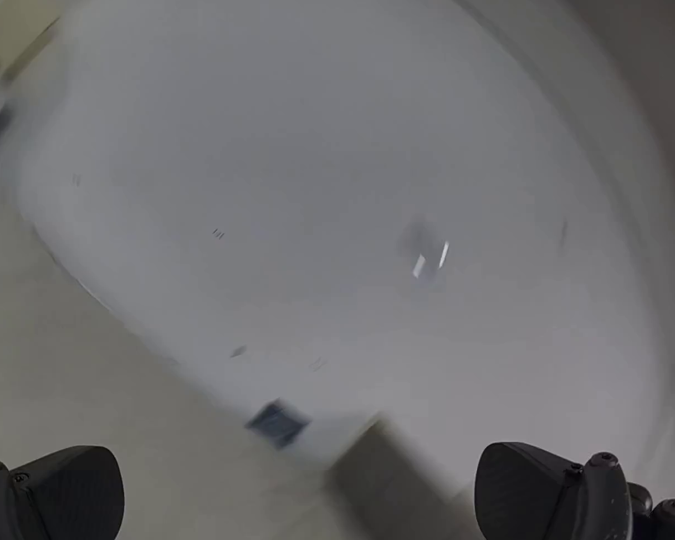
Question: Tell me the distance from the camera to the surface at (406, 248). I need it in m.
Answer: 1.32 m.

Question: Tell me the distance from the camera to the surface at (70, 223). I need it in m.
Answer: 0.90 m.

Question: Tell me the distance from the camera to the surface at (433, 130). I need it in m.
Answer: 1.38 m.

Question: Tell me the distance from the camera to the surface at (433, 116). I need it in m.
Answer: 1.39 m.

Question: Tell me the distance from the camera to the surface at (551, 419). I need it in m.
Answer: 1.62 m.

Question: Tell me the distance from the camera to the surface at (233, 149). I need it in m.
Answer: 1.11 m.

